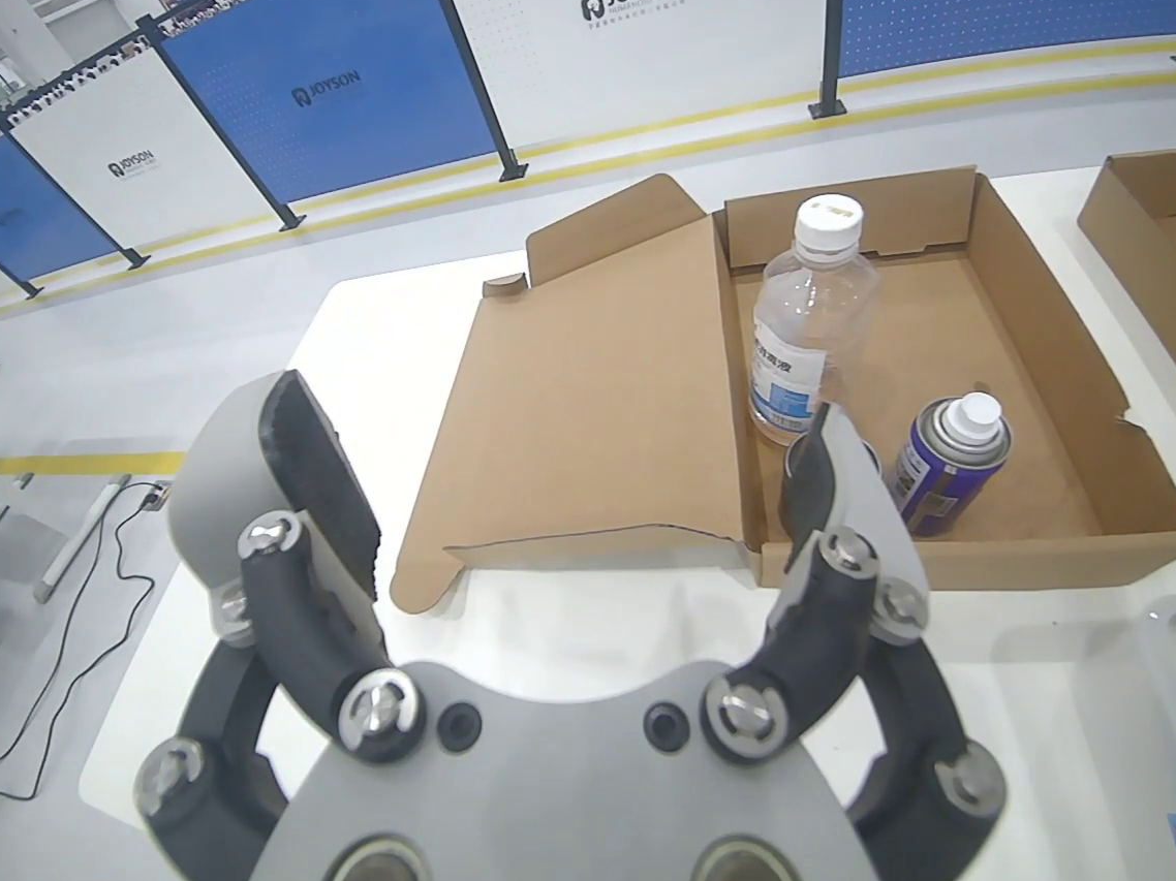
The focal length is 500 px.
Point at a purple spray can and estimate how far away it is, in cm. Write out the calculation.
Position in the image: (945, 462)
Edge pixels: (909, 429), (980, 488)
Size in pixels = √((980 − 909)² + (488 − 429)²) = 92 px
Real size ≈ 4.5 cm
Depth = focal length × real size ÷ size in pixels = 500 × 4.5 ÷ 92 = 24.5 cm
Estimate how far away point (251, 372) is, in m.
2.016
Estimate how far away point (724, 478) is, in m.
0.297
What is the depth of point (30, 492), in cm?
192.2
